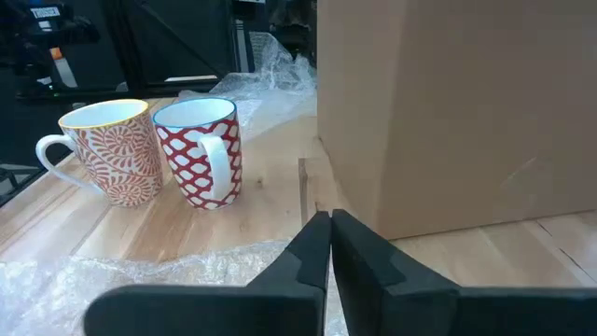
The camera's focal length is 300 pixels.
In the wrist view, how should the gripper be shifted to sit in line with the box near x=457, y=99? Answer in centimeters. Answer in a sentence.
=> Aligning the claw with the box in the end effector's frame takes 9.4 centimeters right and 2.9 centimeters up.
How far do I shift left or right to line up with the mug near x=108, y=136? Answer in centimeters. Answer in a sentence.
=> Centering the tool tip on the mug near x=108, y=136 calls for a sideways translation of 20.1 centimeters left.
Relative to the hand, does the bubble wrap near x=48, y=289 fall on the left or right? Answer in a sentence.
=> To reach the bubble wrap near x=48, y=289, the hand has to go left.
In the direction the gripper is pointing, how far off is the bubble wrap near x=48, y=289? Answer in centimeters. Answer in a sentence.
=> Looking down the gripper's axis, the fingertips are behind the bubble wrap near x=48, y=289 by 10.8 centimeters.
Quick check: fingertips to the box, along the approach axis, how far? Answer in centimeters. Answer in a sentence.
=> The fingertips would draw level with the box after a forward move of 10.7 centimeters.
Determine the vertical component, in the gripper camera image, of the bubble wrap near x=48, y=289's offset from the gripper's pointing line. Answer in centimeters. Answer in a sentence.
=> To bring the jaws onto the bubble wrap near x=48, y=289 vertically in the wrist view, the gripper should travel 13.1 centimeters down.
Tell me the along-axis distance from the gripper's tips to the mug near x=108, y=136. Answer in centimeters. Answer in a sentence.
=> Along the gripper's pointing direction, the mug near x=108, y=136 lies ahead of the fingertips by 19.5 centimeters.
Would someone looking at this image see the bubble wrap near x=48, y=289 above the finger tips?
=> No.
